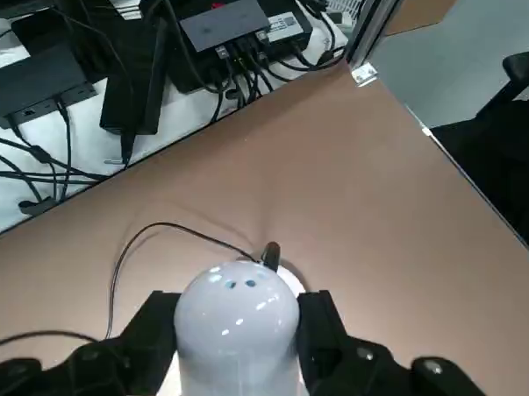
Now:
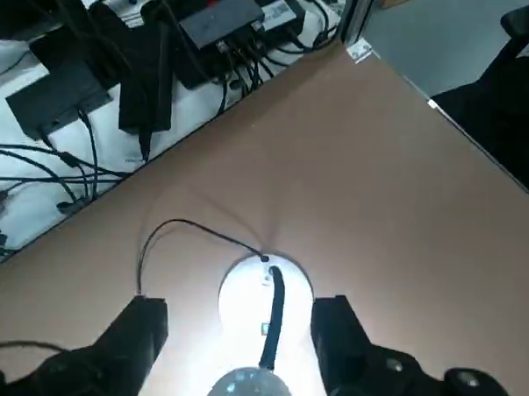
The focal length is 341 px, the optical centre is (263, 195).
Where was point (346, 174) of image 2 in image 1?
[339, 202]
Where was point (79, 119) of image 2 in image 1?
[57, 112]
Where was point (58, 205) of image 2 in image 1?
[20, 204]
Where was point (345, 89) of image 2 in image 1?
[346, 113]
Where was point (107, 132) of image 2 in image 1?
[86, 129]
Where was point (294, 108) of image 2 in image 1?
[291, 126]
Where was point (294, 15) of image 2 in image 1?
[301, 29]
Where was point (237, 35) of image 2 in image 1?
[239, 43]
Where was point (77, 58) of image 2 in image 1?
[63, 45]
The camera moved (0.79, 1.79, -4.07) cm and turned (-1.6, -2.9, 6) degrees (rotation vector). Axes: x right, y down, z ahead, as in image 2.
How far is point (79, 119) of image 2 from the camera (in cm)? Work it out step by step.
Same point in image 1: (57, 112)
Lens distortion: small
Without the rotation = (57, 112) rotated by (1.6, 2.9, -6) degrees = (71, 125)
Disparity in x = 71 − 79 = -8 px, too small to triangulate
Depth by eye ≈ 60.4 cm
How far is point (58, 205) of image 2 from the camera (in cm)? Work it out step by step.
Same point in image 1: (20, 204)
Lens distortion: small
Without the rotation = (20, 204) rotated by (1.6, 2.9, -6) degrees = (47, 218)
Disparity in y = 218 − 205 = 13 px
Pixels from centre = 218 − 195 = 23 px
Depth = (focal length × move down − pixels from centre × move ahead) ÷ disparity = (341 × 1.79 − 23 × (-4.07)) ÷ 13 = (610.39 − (-93.61)) ÷ 13 = 704 ÷ 13 = 54.2 cm
